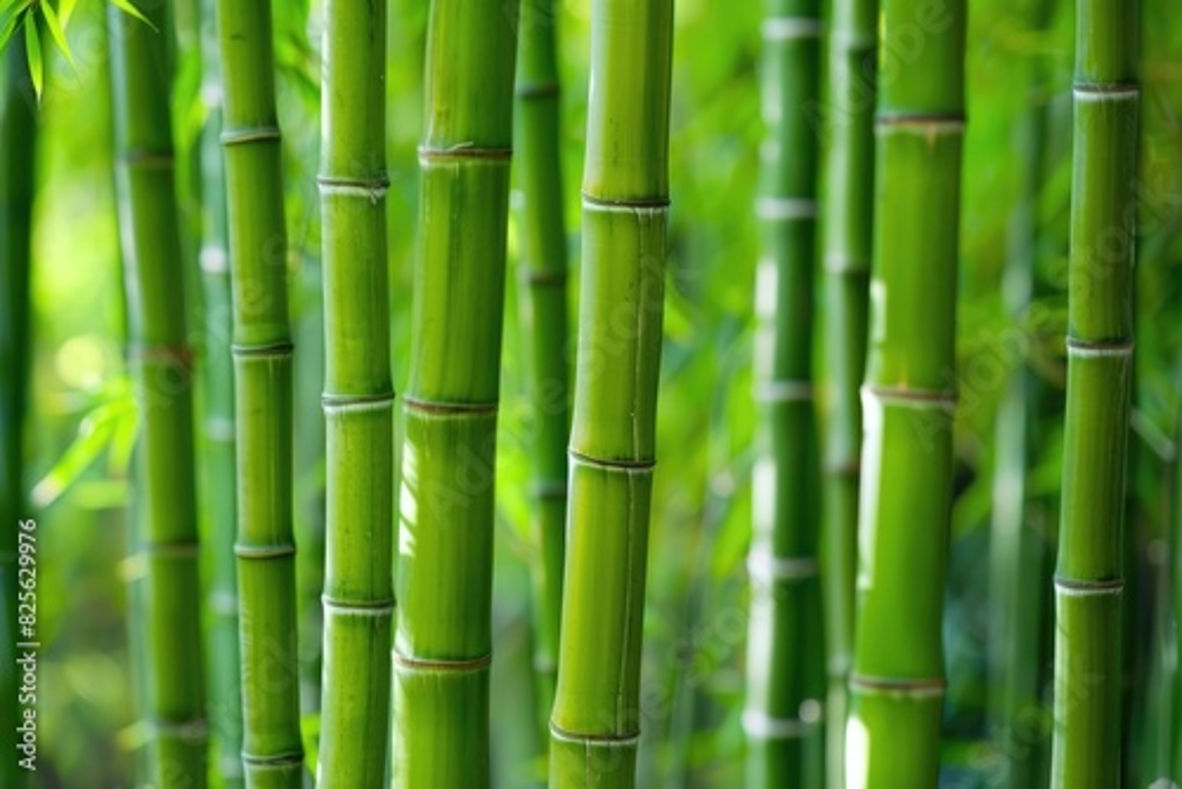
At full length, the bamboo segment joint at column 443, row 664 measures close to 0.07 m.
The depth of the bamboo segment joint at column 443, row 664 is 1.68 m.
